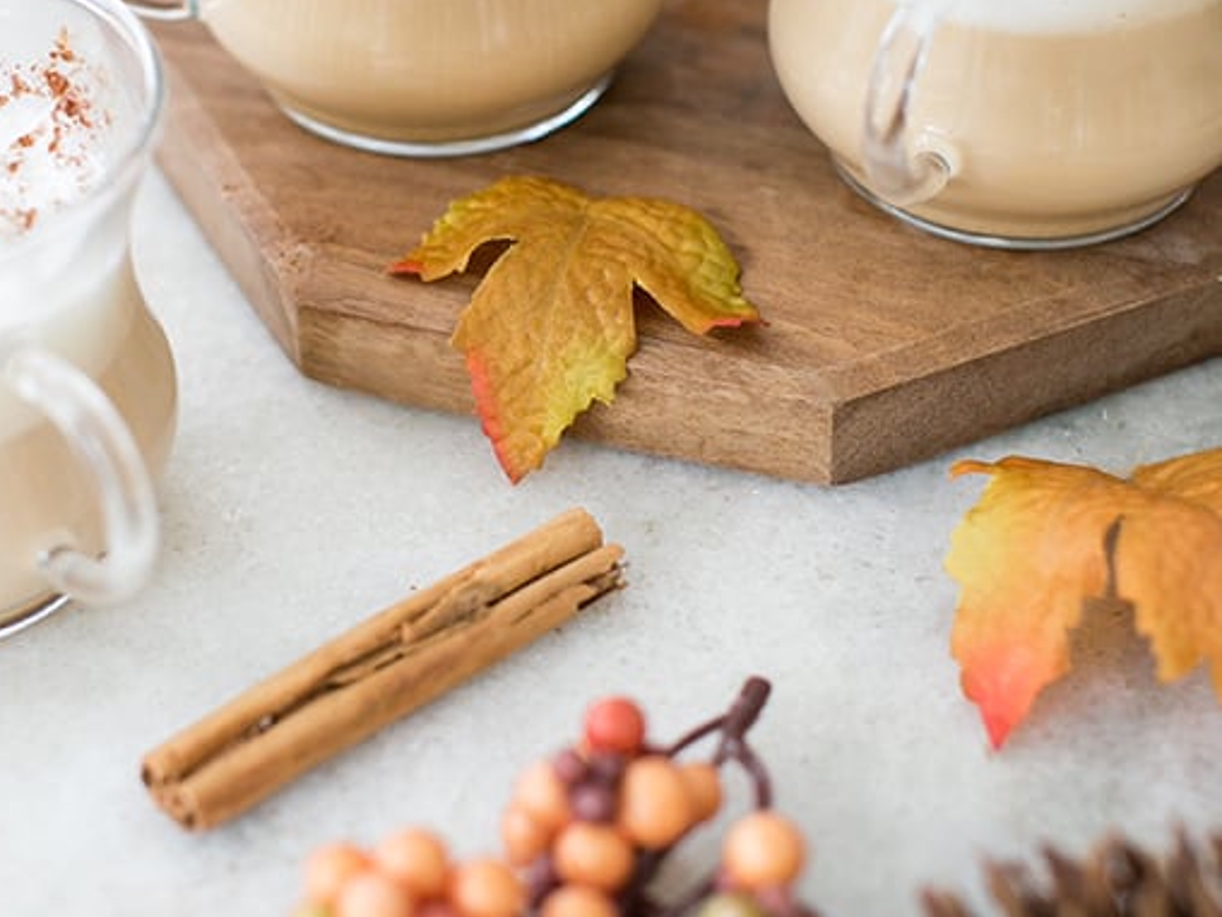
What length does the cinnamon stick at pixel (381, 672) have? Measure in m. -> 0.071 metres
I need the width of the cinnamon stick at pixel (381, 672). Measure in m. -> 0.013 metres
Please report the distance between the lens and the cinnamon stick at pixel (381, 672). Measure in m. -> 0.488 metres
